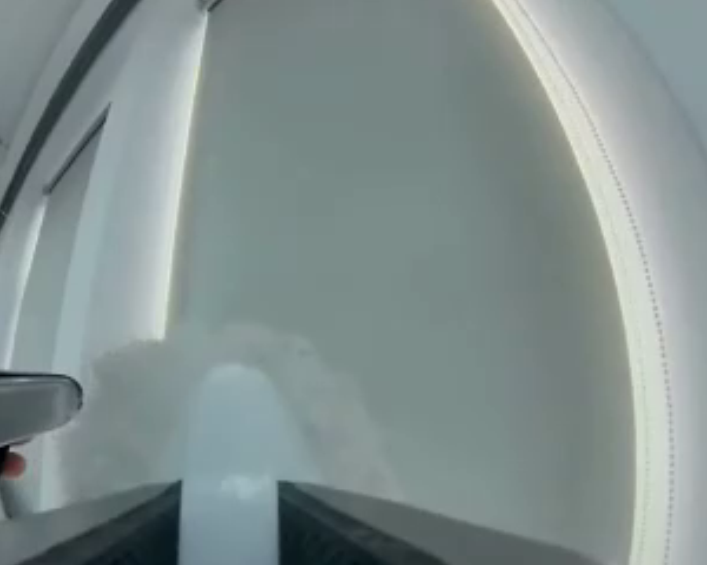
Tell me which of pixel [95, 64] and pixel [522, 476] sits nearer to the lens. Answer in a sentence. Pixel [522, 476] is closer to the camera.
How much is the distance from pixel [533, 321] to pixel [95, 64]? Answer in a sentence. It comes to 188.4 centimeters.
When you look at this photo, can you tell me which of the two, pixel [272, 213] or pixel [533, 321], is positioned farther away from the camera that took it? Answer in a sentence. Pixel [272, 213] is the more distant one.
